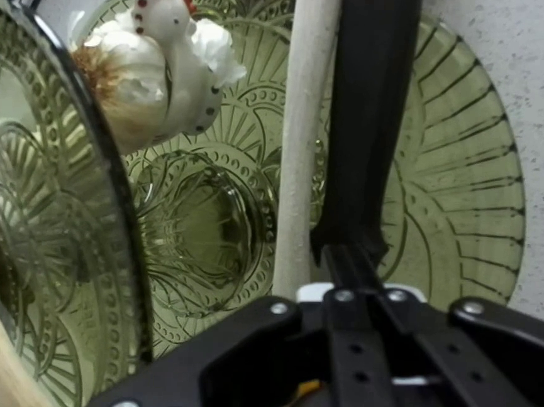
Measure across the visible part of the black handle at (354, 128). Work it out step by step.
Real size: about 2.7 cm
Edge pixels: (329, 125), (398, 134)
Size in the image = sqrt((398 - 329)^2 + (134 - 125)^2) = 70 px
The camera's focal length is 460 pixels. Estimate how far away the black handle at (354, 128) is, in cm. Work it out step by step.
Distance = focal length * real size / size in the image = 460 * 2.7 / 70 = 17.7 cm
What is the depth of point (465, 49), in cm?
16.4
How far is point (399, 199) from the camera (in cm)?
19.3
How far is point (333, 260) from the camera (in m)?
0.15
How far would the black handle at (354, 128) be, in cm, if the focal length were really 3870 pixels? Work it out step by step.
Distance = focal length * real size / size in the image = 3870 * 2.7 / 70 = 149.3 cm
